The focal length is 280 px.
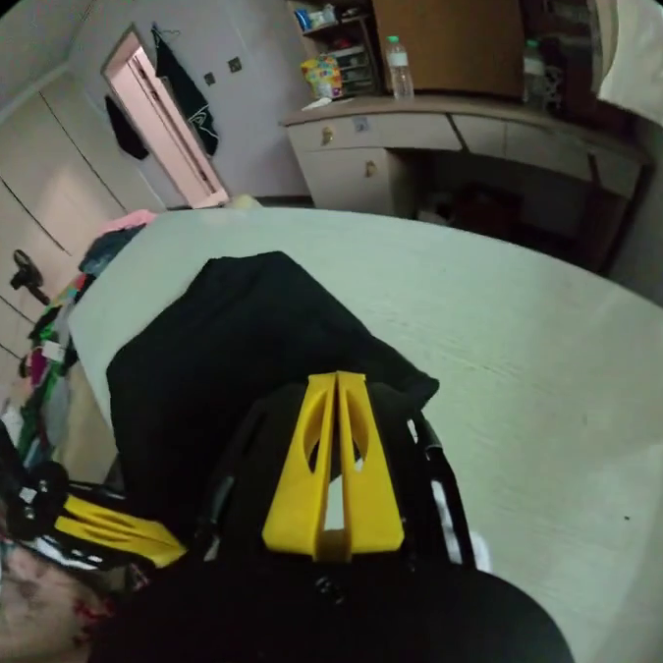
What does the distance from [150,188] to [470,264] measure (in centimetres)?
373.3

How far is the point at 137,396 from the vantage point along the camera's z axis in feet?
0.99

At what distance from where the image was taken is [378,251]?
0.33 m

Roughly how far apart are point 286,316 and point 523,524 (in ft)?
0.94

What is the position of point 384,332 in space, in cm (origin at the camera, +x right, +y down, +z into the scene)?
(5.0, 0.0, 25.9)

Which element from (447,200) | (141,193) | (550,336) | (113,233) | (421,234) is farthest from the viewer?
(141,193)

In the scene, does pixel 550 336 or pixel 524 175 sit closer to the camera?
pixel 550 336

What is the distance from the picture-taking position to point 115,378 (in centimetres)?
33.4

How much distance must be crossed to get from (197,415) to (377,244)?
0.29 metres

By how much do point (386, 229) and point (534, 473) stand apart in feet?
1.06

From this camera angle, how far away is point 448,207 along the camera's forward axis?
1.33 metres

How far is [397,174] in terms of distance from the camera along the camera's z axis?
1.07m

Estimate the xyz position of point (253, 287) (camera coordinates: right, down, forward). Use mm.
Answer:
(-99, -58, 345)

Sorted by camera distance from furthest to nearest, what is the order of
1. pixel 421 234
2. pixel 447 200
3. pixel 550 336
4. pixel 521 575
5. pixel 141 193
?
pixel 141 193, pixel 447 200, pixel 421 234, pixel 550 336, pixel 521 575

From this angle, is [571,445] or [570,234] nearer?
[571,445]

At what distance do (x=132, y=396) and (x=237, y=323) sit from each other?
176mm

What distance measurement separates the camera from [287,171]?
1.92m

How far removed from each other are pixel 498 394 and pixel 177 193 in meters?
3.49

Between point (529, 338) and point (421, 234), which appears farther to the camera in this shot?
point (421, 234)

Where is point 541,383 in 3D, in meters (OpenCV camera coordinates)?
(0.177, 0.038, 0.188)

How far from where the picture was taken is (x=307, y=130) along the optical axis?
101.3 centimetres

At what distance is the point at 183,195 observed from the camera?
2.65 m

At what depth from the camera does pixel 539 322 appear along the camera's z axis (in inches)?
8.67
